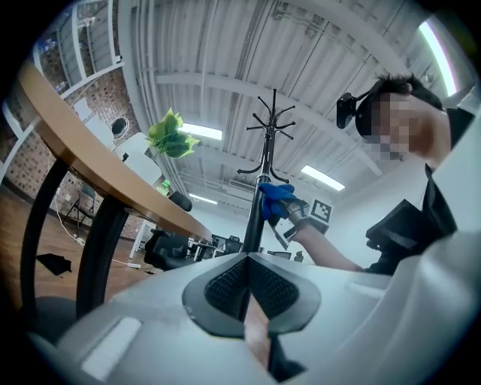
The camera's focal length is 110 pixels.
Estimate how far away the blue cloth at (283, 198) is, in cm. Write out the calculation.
Actual span ≈ 9.3 cm
Opposite edges: (262, 201), (296, 197)
Span in pixels = sqrt((296 - 262)^2 + (201 - 197)^2) = 34 px
Distance from the camera = focal length * actual span / span in pixels = 110 * 9.3 / 34 = 30.1 cm
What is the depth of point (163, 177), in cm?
343.6
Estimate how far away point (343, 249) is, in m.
2.308
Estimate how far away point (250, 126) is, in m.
2.149
